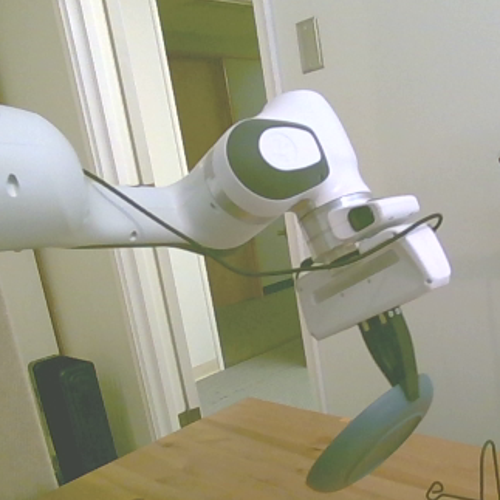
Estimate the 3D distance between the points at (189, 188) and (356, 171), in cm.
17.7
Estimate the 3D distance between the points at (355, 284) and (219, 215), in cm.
15.9
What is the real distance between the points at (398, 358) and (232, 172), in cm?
25.4
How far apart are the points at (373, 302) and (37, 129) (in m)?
0.345
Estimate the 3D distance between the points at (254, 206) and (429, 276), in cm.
18.1
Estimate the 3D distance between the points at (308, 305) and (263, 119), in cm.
22.2
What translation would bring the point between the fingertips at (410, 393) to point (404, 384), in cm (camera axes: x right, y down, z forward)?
-0.8, -1.1, -1.2
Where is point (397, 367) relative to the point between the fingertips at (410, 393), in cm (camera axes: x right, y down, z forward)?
-1.6, -2.9, -1.1
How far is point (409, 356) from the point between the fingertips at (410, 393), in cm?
4.2
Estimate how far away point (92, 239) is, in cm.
55.0
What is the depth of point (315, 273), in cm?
69.2
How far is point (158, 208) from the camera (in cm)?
62.1
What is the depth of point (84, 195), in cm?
48.3
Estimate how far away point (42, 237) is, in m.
0.467
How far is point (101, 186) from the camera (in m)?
0.580
